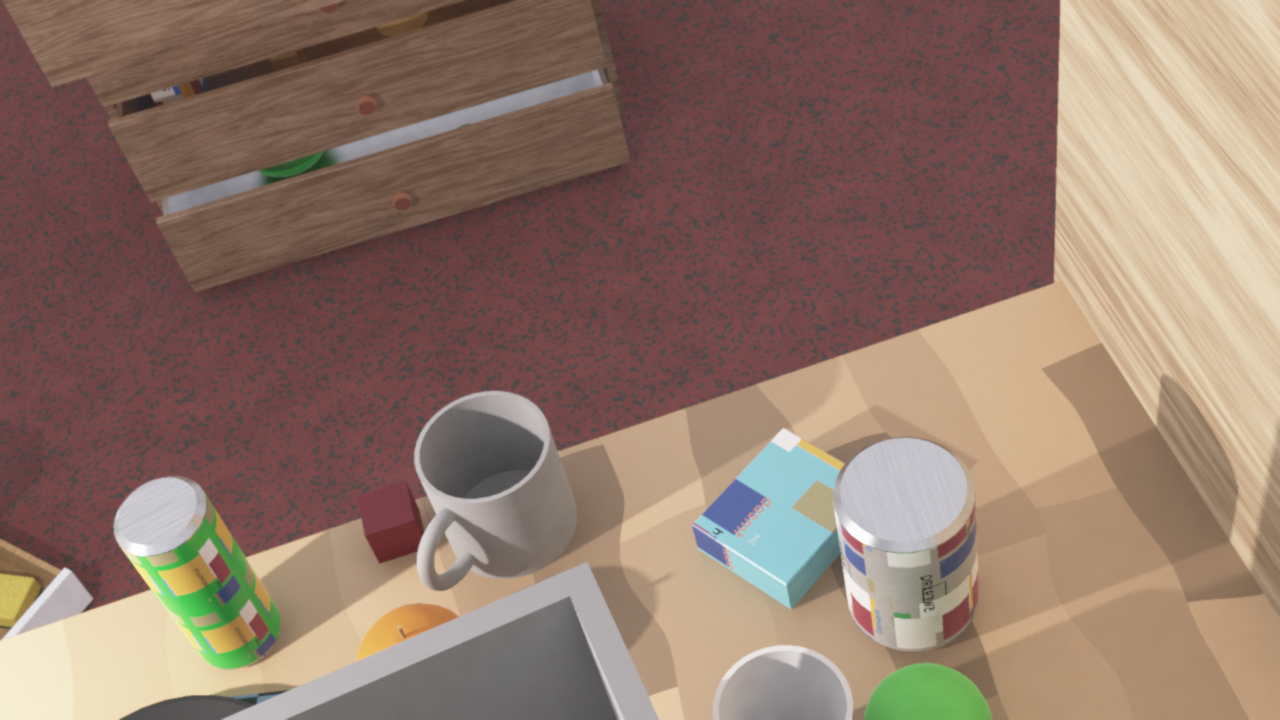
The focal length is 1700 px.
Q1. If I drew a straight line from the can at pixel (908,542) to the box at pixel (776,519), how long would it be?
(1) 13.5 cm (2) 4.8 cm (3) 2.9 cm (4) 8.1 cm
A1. 1

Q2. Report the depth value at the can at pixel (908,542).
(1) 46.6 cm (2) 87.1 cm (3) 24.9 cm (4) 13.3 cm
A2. 2

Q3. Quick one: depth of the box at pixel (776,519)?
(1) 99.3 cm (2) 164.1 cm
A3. 1

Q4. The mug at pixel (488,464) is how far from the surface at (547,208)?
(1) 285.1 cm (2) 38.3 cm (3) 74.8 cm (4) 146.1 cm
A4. 4

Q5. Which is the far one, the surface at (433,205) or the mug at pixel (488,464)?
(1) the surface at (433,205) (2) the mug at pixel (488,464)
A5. 1

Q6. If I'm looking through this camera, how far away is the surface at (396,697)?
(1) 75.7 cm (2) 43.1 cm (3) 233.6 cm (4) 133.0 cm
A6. 1

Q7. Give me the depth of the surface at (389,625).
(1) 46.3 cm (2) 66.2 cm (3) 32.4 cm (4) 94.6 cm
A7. 4

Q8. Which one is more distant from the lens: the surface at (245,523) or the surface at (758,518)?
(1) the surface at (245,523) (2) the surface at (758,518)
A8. 1

